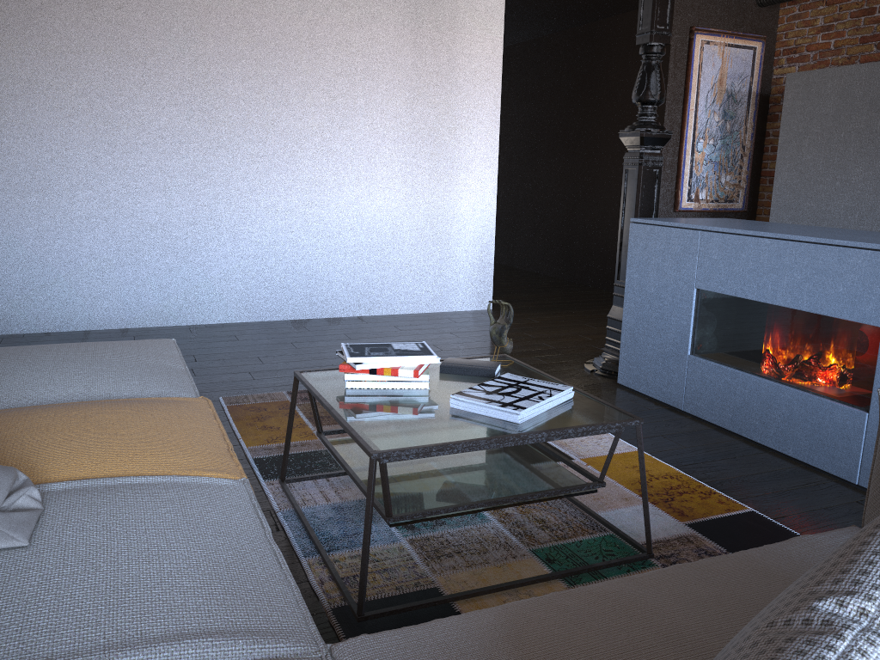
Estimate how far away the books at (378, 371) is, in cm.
230.0
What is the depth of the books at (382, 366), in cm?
231.7
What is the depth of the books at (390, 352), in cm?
231.3
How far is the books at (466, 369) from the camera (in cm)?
246.2
